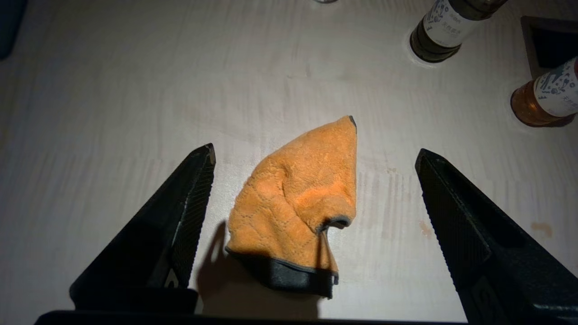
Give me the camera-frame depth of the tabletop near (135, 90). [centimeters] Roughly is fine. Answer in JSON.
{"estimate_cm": 37}
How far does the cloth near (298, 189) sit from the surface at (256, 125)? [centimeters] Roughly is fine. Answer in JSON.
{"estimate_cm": 11}
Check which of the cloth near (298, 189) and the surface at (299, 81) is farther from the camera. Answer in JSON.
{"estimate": "surface at (299, 81)"}
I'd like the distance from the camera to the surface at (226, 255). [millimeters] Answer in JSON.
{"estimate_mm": 338}
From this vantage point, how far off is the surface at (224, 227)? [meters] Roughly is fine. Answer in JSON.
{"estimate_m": 0.34}
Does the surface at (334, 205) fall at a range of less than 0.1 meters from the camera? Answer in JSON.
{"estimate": false}
